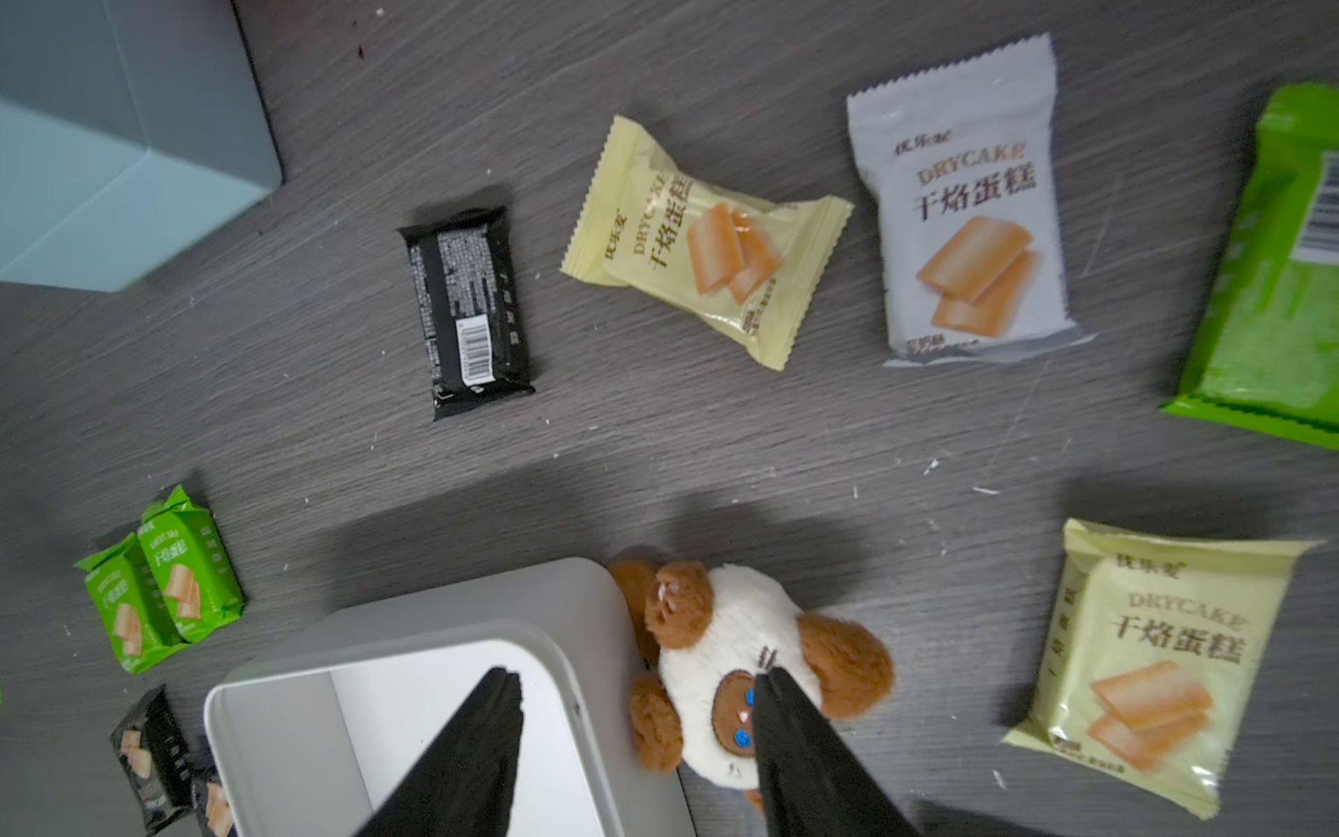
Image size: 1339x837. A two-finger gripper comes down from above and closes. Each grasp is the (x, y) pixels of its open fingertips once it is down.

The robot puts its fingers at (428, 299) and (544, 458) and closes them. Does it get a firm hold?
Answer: No

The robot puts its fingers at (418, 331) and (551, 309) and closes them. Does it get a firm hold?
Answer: Yes

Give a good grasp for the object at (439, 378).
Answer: [[413, 320], [555, 308]]

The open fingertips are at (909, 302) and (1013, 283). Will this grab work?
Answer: No

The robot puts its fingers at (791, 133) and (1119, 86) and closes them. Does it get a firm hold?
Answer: Yes

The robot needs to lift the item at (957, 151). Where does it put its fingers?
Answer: [[854, 311], [1080, 272]]

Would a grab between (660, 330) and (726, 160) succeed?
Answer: Yes

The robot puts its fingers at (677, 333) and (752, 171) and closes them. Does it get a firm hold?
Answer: Yes

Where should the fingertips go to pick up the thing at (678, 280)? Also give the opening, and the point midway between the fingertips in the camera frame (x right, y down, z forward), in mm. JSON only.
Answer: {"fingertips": [[667, 336], [732, 159]], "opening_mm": 63, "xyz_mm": [18, -59, 175]}

